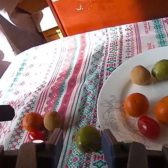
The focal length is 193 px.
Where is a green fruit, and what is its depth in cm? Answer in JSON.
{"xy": [87, 138], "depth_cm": 21.1}
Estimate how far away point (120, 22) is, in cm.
40.2
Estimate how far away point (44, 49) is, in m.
0.449
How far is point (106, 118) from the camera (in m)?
0.233
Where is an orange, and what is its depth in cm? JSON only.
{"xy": [32, 121], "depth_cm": 26.8}
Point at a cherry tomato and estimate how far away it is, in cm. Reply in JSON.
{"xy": [149, 127], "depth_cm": 19.4}
